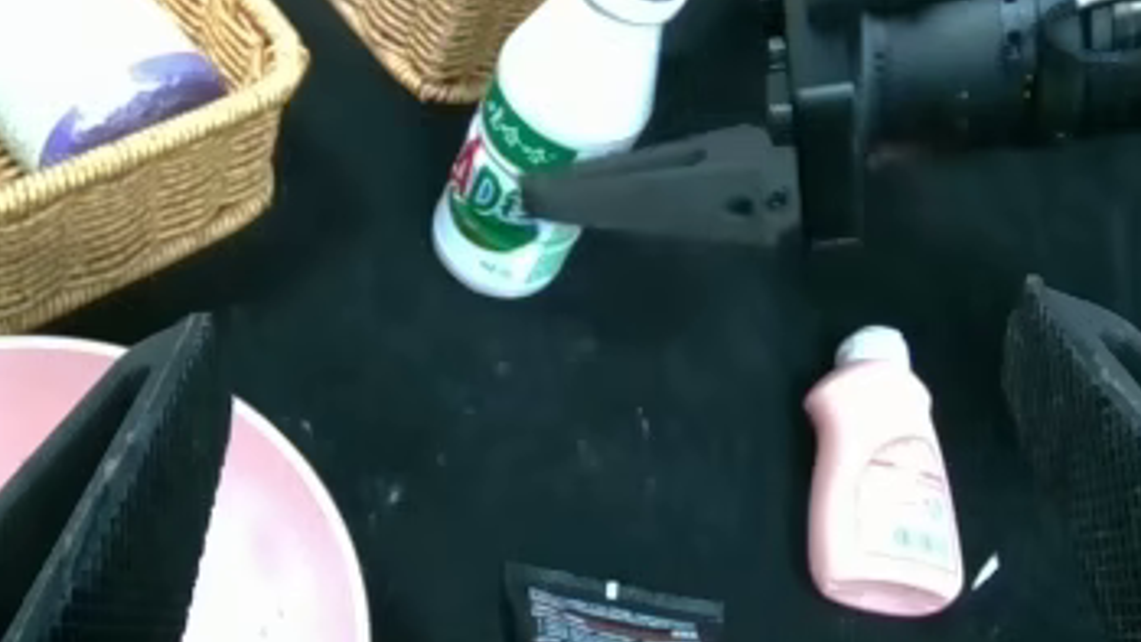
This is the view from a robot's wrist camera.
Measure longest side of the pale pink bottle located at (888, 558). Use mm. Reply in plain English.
Somewhere around 110 millimeters.
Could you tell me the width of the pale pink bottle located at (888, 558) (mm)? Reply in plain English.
My estimate is 50 millimeters.
